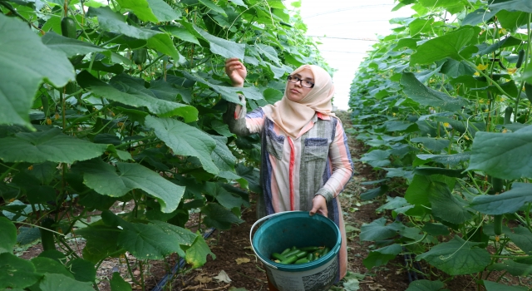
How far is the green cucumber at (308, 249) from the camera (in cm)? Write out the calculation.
Edge pixels: (300, 248), (319, 248)
Actual size ≈ 10.1 cm
Size in pixels = 319 - 300 = 19 px
Focal length ≈ 430 px
Depth = focal length × actual size / size in pixels = 430 × 10.1 / 19 = 228.6 cm
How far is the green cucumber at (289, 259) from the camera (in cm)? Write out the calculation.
Edge pixels: (281, 263), (297, 256)
Actual size ≈ 8.9 cm
Size in pixels = √((297 - 281)² + (263 - 256)²) = 17 px
Depth = focal length × actual size / size in pixels = 430 × 8.9 / 17 = 225.1 cm
